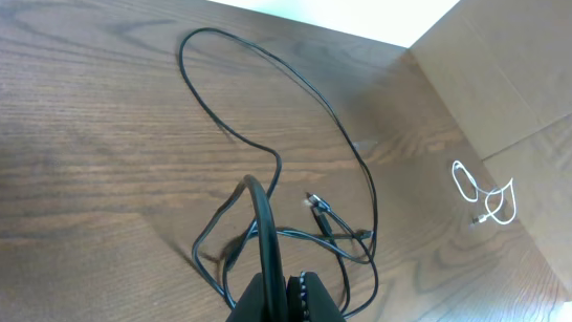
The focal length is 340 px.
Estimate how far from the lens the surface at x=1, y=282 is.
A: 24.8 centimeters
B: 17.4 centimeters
A

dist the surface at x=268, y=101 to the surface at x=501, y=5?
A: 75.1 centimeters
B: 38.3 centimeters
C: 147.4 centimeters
A

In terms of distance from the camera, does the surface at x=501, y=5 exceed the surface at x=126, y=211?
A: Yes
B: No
A

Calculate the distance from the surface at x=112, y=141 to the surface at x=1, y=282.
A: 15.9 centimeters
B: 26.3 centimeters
A

